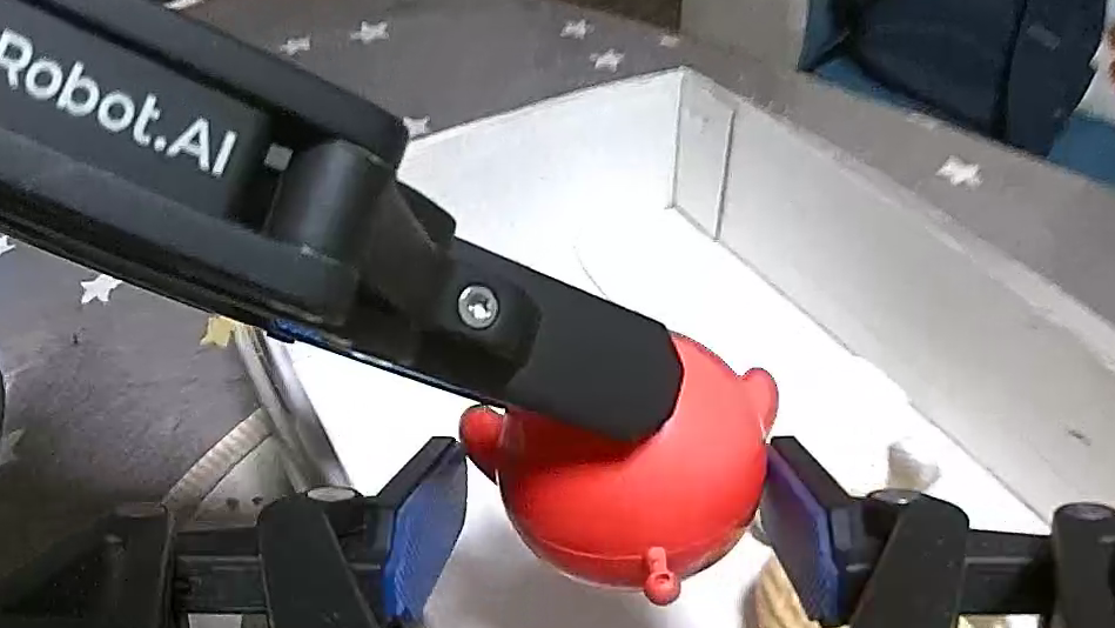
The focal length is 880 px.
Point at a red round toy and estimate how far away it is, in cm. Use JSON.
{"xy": [620, 515], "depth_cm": 12.3}
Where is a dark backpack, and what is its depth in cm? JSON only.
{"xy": [979, 21], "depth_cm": 107.6}
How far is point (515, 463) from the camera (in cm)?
13.1
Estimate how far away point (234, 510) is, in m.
0.259
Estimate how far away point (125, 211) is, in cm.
6.2
